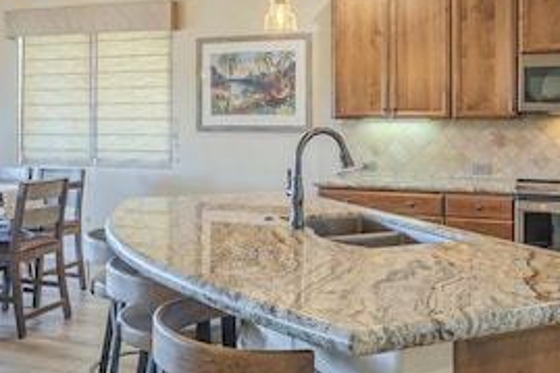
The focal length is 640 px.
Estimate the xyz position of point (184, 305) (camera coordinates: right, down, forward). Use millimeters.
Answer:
(-284, 345, 1946)

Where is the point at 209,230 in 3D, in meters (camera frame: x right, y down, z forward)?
(-0.27, 0.16, 2.44)

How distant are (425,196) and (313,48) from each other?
1615 mm

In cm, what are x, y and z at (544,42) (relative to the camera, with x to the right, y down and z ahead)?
(181, -99, 429)

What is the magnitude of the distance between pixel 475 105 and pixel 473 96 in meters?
0.06

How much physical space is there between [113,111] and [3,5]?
64.3 inches

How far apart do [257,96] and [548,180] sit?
2.37m

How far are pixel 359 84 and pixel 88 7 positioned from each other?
274 cm

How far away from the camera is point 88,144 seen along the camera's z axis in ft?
19.8

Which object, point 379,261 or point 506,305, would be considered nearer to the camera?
point 506,305

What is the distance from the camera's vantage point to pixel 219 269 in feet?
5.86

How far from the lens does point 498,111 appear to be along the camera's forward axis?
4.43 metres

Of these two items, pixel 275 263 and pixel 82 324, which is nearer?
pixel 275 263

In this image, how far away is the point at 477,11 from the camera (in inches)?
174

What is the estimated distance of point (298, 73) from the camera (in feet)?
17.1

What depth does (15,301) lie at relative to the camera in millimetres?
4003

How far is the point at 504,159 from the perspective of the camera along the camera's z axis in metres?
4.76

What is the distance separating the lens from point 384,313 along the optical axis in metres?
1.38

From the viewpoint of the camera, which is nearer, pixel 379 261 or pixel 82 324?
pixel 379 261

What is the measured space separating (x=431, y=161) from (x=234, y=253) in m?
3.24

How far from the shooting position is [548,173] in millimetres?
4653

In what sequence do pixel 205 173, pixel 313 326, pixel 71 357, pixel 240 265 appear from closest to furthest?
pixel 313 326
pixel 240 265
pixel 71 357
pixel 205 173

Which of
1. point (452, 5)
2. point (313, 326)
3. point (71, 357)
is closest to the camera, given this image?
point (313, 326)
